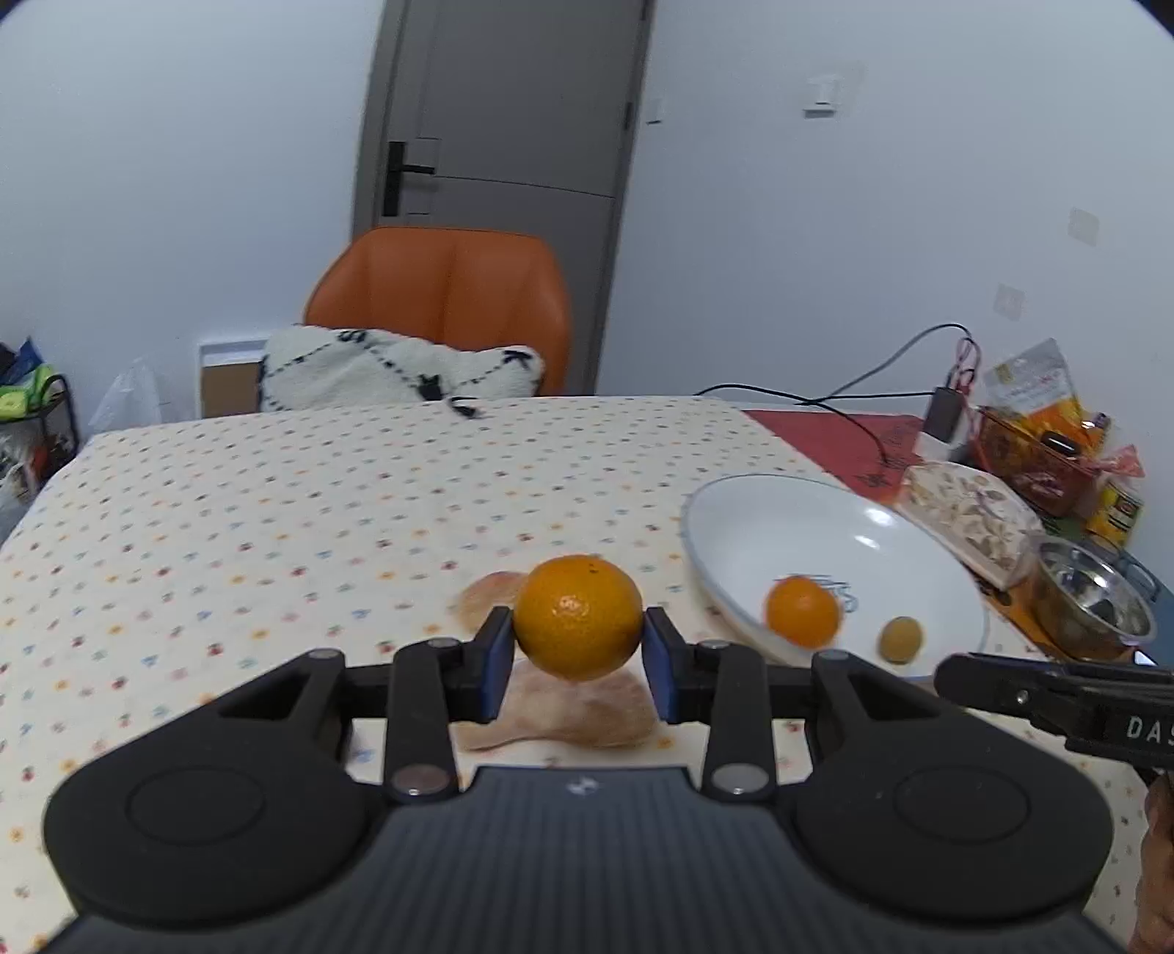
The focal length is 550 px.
**Question:** Which of the two, the round mandarin at 577,616 or the floral tabletop at 293,514, is further from the camera? Use a full sentence.
**Answer:** Between the round mandarin at 577,616 and the floral tabletop at 293,514, the object deeper in the scene is the floral tabletop.

**Question:** Based on this photo, what's the distance between the round mandarin at 577,616 and the floral tabletop at 293,514? Use a full sentence.
**Answer:** The estimated distance from the floral tabletop at 293,514 to the round mandarin at 577,616 is 270 mm.

**Question:** Set the gripper width for the round mandarin at 577,616: how wide is it? Use a full sentence.
**Answer:** The span of the round mandarin at 577,616 from edge to edge is 35 mm.

